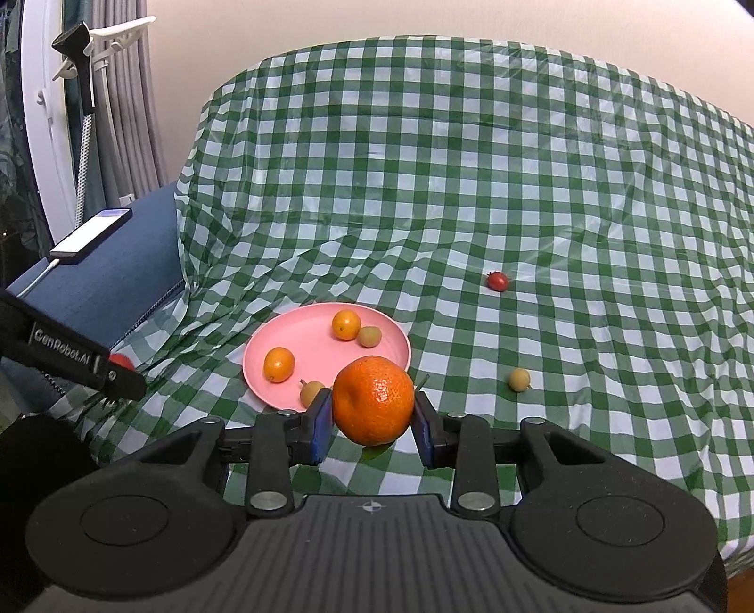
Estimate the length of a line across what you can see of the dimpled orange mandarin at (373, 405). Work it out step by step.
Physical size ≈ 3.6 cm
Edge pixels: (373, 355), (373, 447)
Size in pixels = 447 - 355 = 92 px
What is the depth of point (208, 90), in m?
0.81
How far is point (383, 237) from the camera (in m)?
0.66
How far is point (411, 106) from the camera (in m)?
0.61
